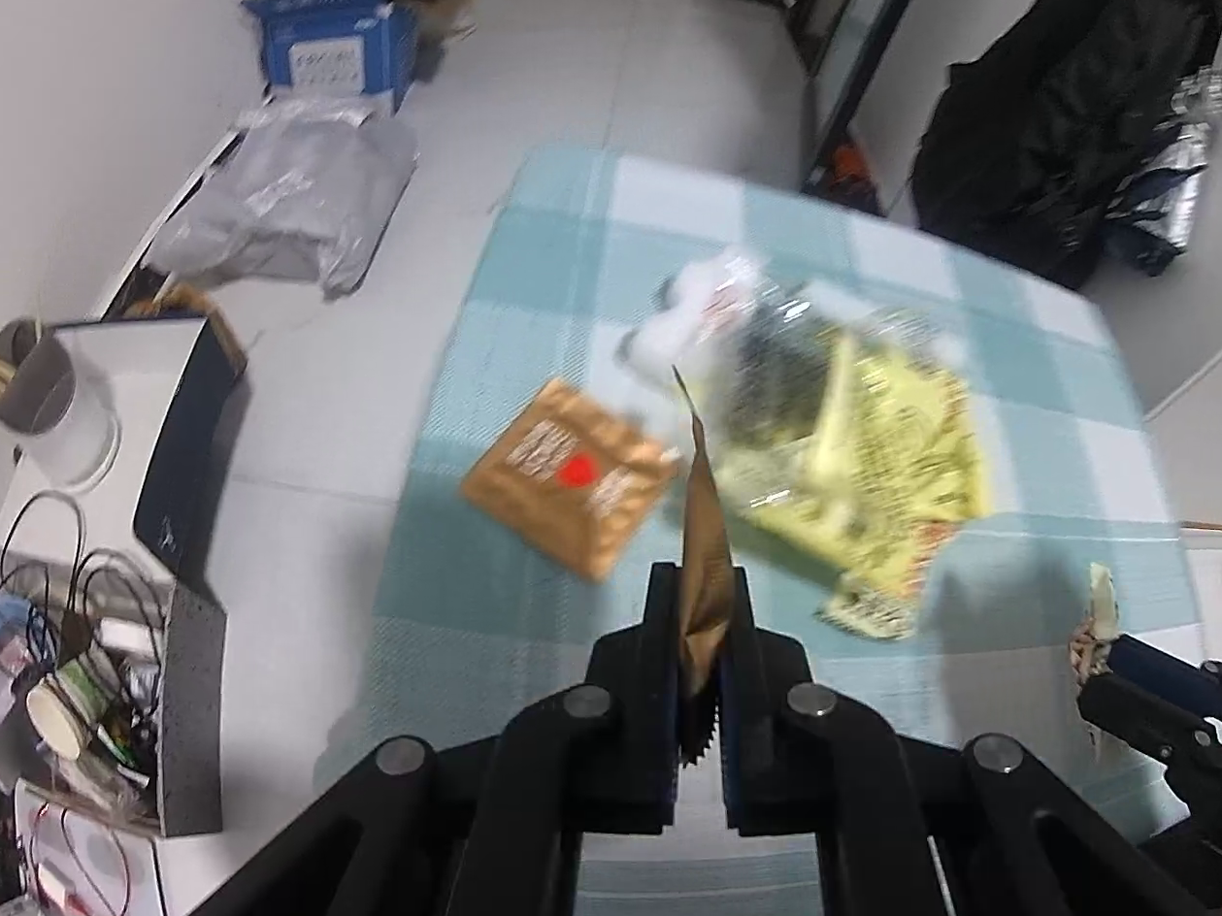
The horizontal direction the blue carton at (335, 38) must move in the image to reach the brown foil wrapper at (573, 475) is right.
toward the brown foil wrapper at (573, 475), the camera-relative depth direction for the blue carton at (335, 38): closer
